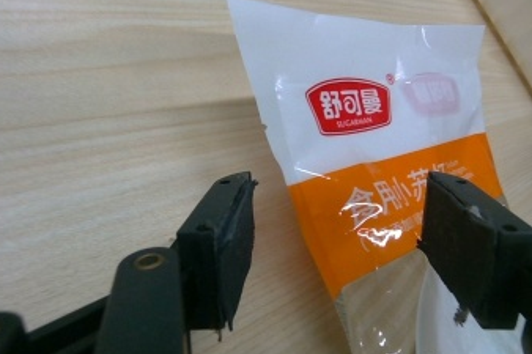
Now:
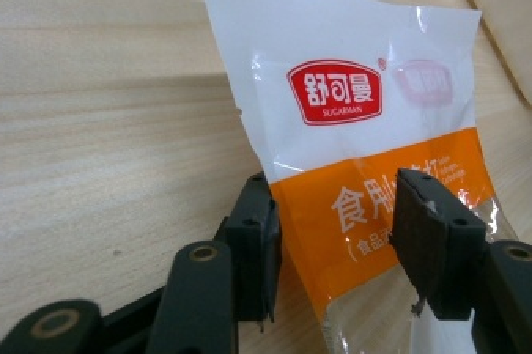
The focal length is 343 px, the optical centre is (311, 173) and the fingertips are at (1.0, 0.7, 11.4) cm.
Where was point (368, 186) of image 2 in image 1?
[378, 187]
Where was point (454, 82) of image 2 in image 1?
[460, 92]
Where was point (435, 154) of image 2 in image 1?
[443, 158]
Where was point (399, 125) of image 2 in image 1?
[407, 132]
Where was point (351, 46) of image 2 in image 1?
[362, 65]
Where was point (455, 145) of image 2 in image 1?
[464, 150]
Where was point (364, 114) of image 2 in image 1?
[375, 123]
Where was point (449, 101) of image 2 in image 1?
[456, 109]
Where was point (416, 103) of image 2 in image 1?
[423, 112]
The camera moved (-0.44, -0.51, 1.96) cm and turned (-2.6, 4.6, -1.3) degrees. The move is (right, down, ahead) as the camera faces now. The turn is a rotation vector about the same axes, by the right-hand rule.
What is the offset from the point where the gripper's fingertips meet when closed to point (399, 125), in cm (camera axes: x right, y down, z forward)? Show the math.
Same point in image 1: (407, 132)
Lens distortion: small
Without the rotation = (407, 132) rotated by (2.6, -4.6, 1.3) degrees = (379, 119)
Parallax in x = 379 − 399 = -20 px
Pixels from centre = 379 − 311 = 68 px
Depth = (focal length × move right − pixels from centre × move ahead) / parallax = (343 × (-0.44) − 68 × 1.96) / (-20) = (-150.92 − 133.28) / (-20) = -284.2 / (-20) = 14.2 cm
Right of the camera = (x − centre x) × depth / focal length = (399 − 311) × 14.2 / 343 = 3.6 cm
Down from the camera = (y − centre y) × depth / focal length = (125 − 173) × 14.2 / 343 = -2.0 cm
From the fingertips = (right, down, depth) − fingertips = (3.6, -2.0, 14.2) − (1.0, 0.7, 11.4) = (2.6, -2.7, 2.8) cm
Would the fingertips close on that exact spot? no
